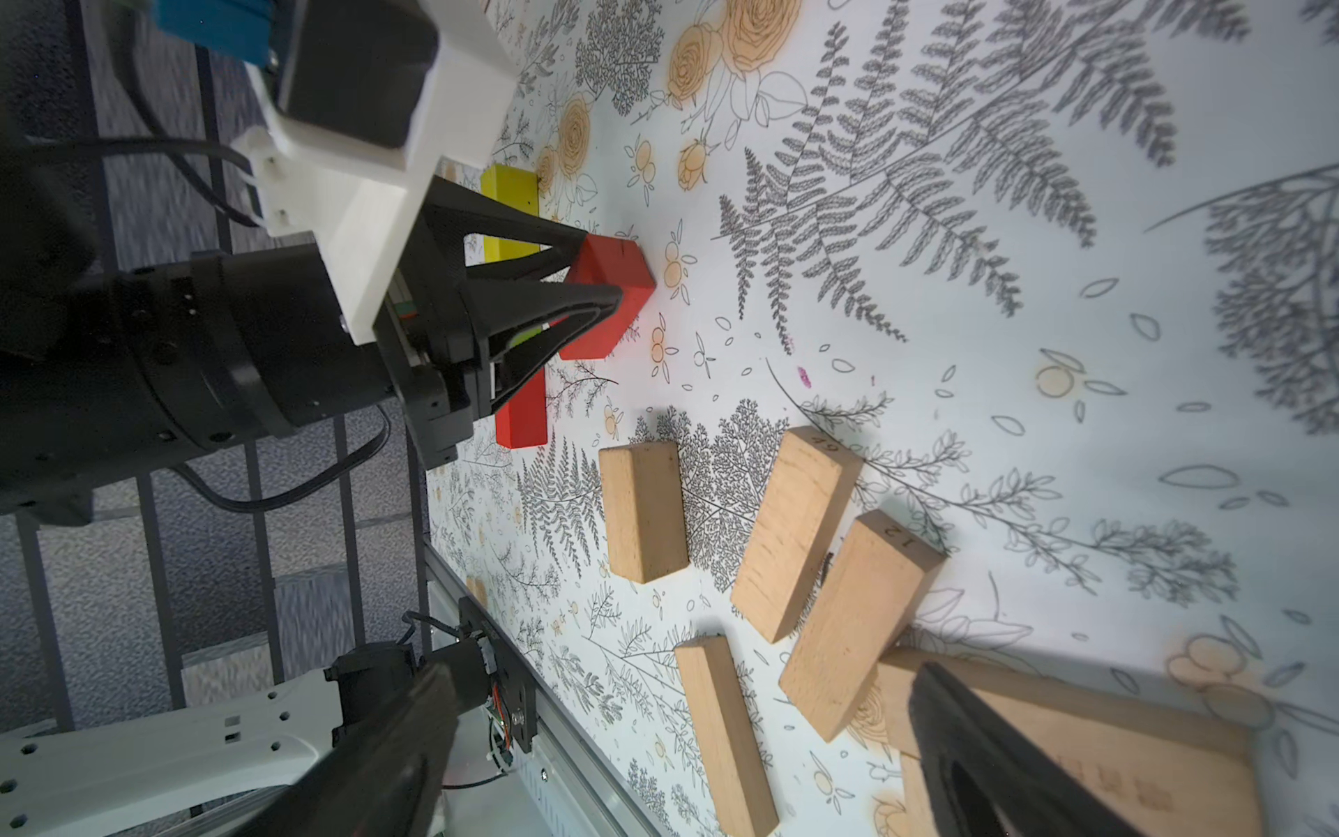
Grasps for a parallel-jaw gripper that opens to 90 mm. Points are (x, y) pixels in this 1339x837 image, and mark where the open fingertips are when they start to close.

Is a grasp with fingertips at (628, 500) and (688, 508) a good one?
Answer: Yes

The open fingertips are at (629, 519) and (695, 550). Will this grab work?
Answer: Yes

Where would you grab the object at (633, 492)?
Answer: [[639, 416], [652, 585]]

